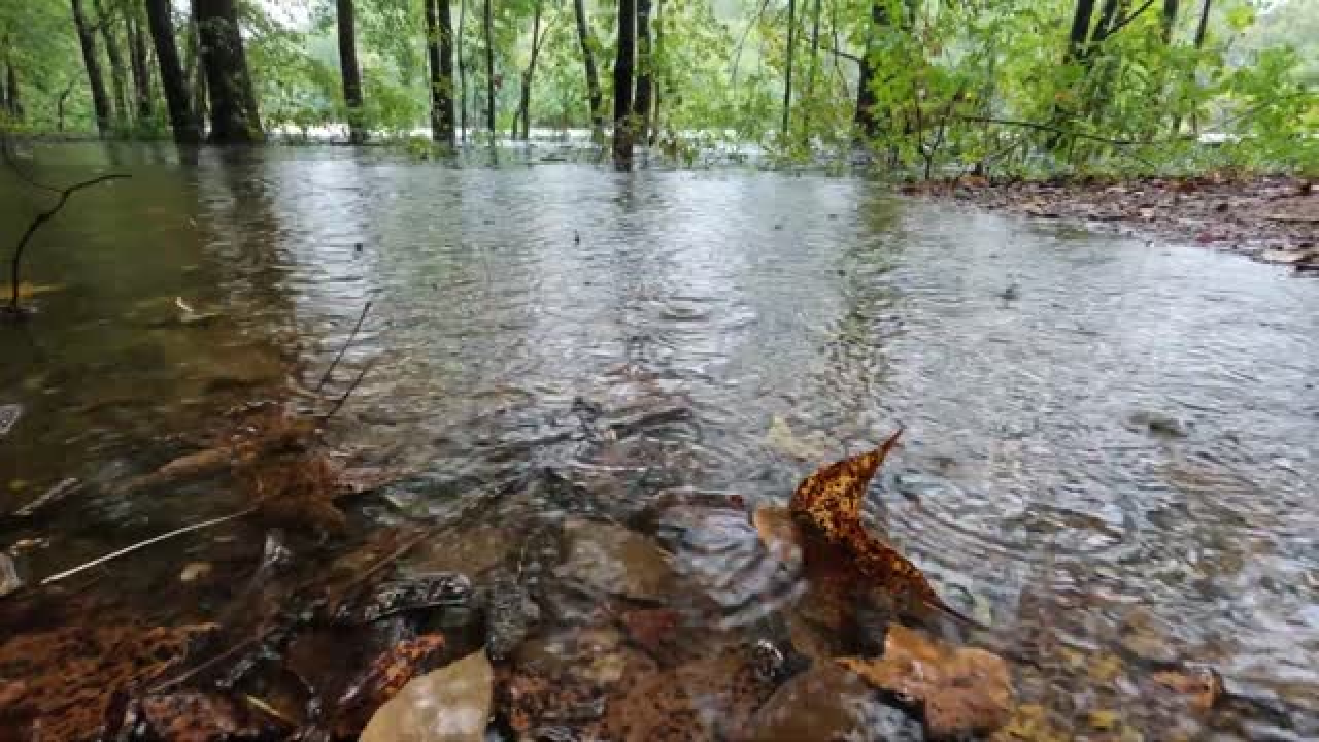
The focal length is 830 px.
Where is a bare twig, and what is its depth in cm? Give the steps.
Pixel: (145, 545)
Opposite edges: (42, 582), (254, 508)
Size in the image = √((254 − 42)² + (582 − 508)²) = 225 px
Real size ≈ 12.2 cm
Depth = focal length × real size ÷ size in the image = 830 × 12.2 ÷ 225 = 45.0 cm
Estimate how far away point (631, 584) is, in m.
0.450
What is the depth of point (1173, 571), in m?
0.459
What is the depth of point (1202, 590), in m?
0.444
